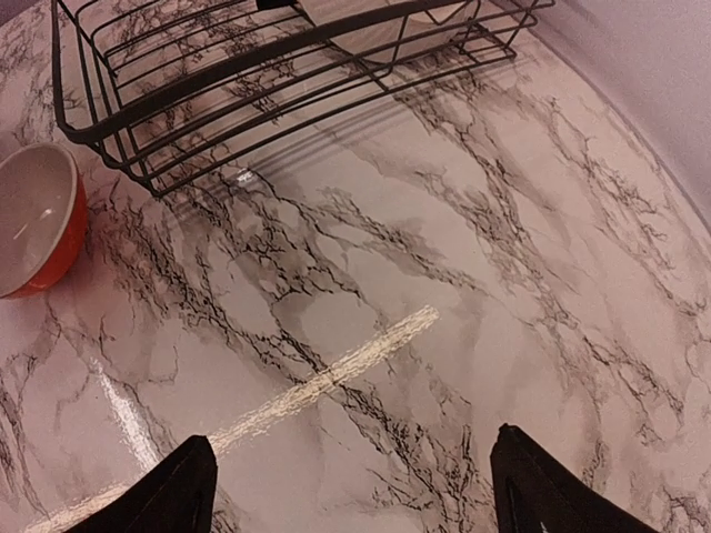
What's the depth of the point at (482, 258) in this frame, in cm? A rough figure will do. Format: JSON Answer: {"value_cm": 25}
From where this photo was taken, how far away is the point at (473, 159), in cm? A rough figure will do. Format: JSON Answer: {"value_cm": 28}
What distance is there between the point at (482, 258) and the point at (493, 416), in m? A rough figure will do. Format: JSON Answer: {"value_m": 0.10}
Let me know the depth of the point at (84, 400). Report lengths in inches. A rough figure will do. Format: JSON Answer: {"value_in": 8}
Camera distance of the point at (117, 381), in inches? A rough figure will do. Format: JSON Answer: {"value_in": 8}
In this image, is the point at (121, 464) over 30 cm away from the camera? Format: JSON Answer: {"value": false}
